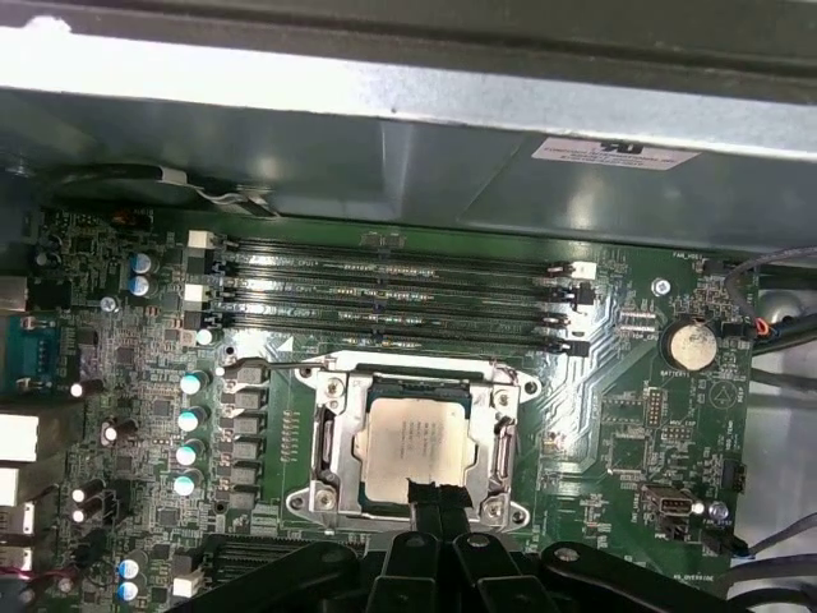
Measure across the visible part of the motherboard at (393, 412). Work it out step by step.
Real span ≈ 28.5 cm
Endpoints: (66, 410), (744, 415)
Apparent span = √((744 - 66)² + (415 - 410)²) = 678 px
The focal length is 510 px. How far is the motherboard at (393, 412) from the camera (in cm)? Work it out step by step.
Distance from the camera = focal length × real span / apparent span = 510 × 28.5 / 678 = 21.4 cm
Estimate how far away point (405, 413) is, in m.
0.206
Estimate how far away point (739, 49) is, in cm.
6.1
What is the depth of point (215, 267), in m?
0.196
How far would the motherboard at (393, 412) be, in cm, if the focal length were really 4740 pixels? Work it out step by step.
Distance from the camera = focal length × real span / apparent span = 4740 × 28.5 / 678 = 199.2 cm
